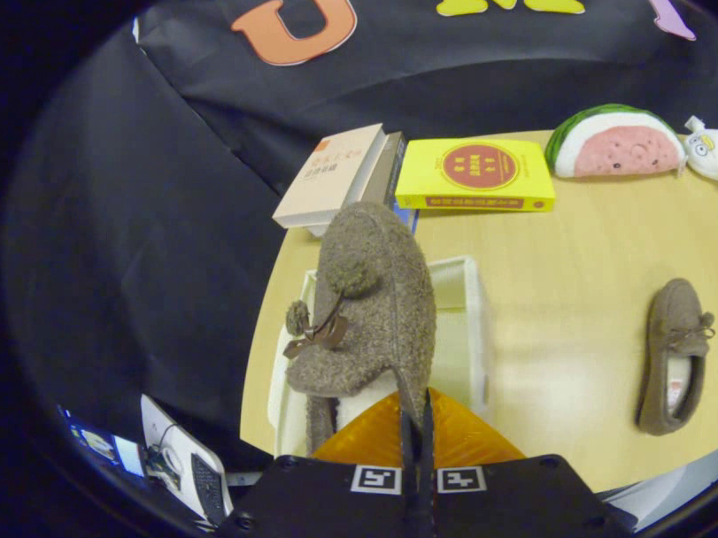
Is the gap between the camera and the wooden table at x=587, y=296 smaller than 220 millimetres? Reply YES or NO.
NO
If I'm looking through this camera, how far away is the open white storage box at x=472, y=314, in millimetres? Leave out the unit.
215
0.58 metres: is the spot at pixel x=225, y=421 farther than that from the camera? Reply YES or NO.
YES
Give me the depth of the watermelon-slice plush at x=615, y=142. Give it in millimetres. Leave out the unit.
275
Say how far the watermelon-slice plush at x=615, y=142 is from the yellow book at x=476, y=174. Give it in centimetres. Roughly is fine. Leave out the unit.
27
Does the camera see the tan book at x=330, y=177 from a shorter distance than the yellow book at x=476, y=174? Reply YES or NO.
NO
